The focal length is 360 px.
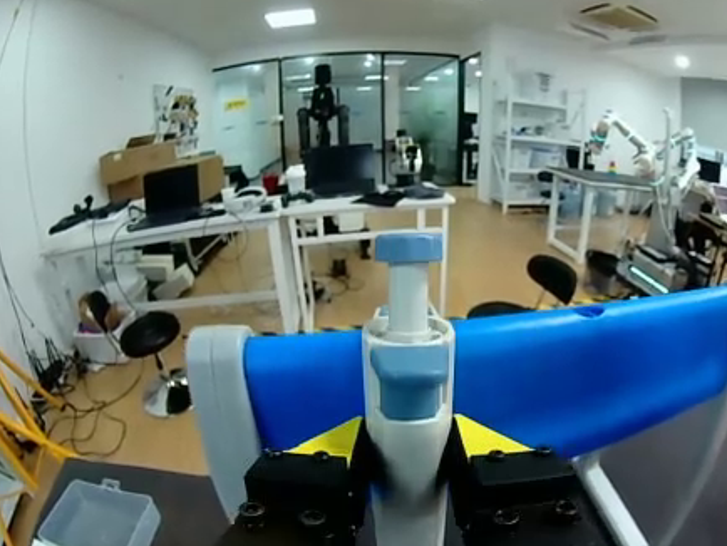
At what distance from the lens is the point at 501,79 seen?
3.806 meters

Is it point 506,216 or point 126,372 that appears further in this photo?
point 506,216

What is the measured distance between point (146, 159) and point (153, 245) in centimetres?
77.1

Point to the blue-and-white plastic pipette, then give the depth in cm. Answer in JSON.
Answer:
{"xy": [409, 369], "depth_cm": 8.5}

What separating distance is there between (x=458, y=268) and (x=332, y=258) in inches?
41.75

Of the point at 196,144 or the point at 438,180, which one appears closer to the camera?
the point at 196,144

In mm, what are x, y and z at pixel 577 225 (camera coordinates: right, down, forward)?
(2471, -585, 3597)

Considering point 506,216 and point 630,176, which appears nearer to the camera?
point 630,176

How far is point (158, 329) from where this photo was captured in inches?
56.03

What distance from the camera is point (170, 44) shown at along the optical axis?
10.446ft

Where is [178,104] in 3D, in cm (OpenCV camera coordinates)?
(-236.3, -209.0, 365.6)

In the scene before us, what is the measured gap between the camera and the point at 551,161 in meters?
4.027

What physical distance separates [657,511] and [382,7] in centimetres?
473.4

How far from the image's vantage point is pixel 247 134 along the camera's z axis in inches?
206.87

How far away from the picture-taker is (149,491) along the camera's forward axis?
0.987ft

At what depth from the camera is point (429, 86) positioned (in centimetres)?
510.3

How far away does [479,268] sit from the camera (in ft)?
8.776

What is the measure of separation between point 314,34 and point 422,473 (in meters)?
5.708
